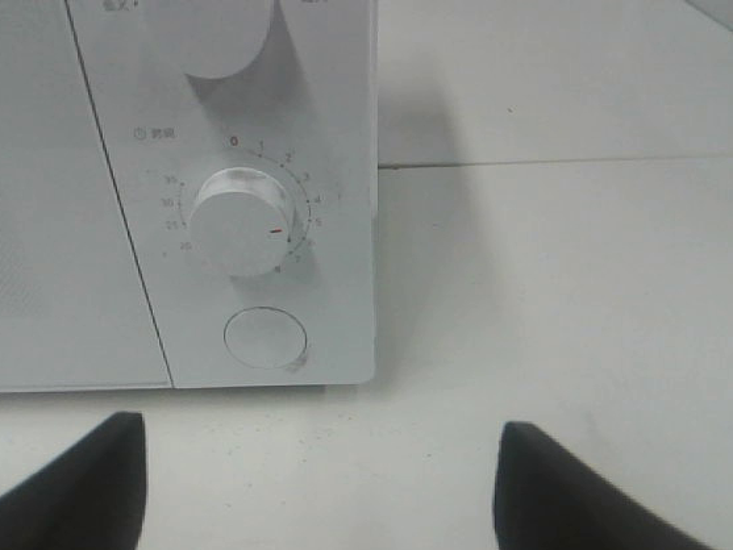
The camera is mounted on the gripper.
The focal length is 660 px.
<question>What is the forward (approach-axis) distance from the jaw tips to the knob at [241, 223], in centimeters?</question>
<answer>It's 12.3 cm.</answer>
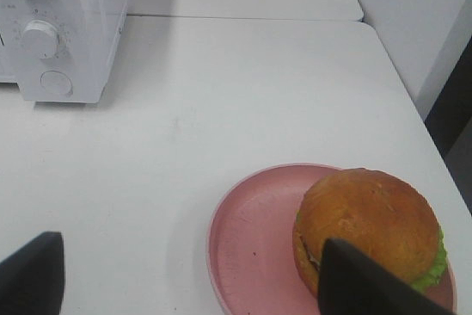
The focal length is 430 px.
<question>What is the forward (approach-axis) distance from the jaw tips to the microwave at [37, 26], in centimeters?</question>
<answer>It's 36.0 cm.</answer>
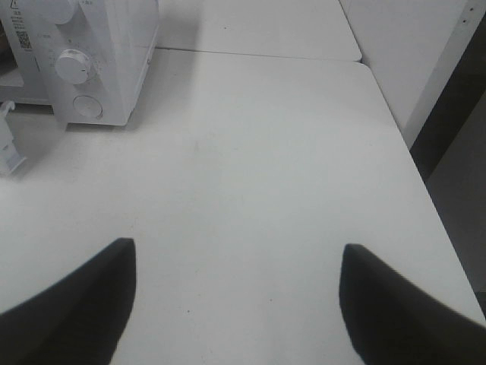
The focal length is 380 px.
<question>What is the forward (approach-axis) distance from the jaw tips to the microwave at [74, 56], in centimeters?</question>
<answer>It's 35.2 cm.</answer>
